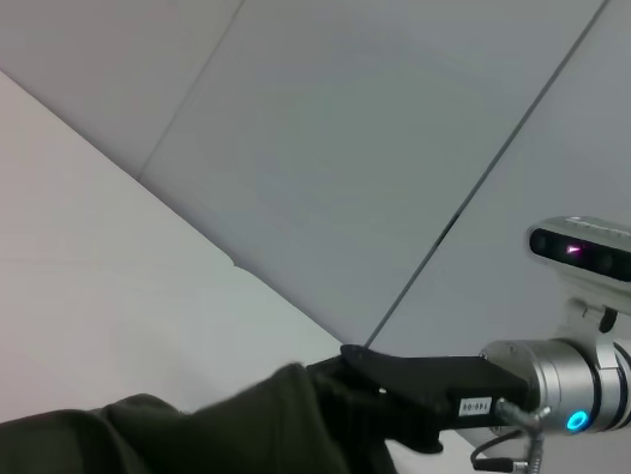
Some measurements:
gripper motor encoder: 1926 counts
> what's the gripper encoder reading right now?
The gripper encoder reads 1926 counts.
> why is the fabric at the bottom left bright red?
It isn't red, it's dark olive green.
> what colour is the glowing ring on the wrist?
The glowing ring is bright blue.
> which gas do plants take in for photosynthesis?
Plants take in carbon dioxide for photosynthesis.
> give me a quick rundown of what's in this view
A robot arm's metal wrist comes in from the right, with a camera-like sensor mounted on it and a gripper reaching towards some fabric at the bottom left. Behind it are a plain pale surface and large flat panels with thin seams. The whole view is tilted.
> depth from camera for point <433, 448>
0.398m
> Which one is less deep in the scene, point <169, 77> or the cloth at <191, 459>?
The cloth at <191, 459>
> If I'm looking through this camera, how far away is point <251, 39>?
0.925m
